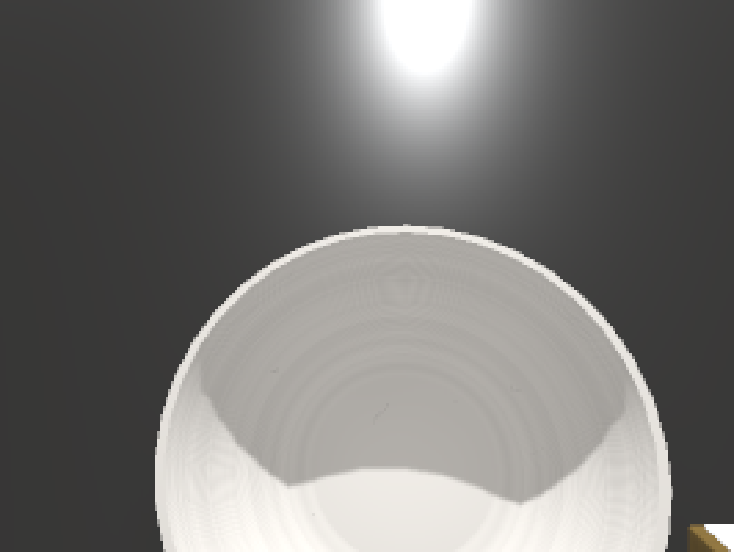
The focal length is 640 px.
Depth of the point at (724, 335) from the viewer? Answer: 9.8 inches
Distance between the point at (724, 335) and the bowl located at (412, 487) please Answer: 5.2 inches
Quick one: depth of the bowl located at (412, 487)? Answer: 8.8 inches
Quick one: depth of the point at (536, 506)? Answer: 8.4 inches
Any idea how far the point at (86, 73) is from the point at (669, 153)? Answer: 12.3 inches
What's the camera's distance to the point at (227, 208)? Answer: 11.6 inches
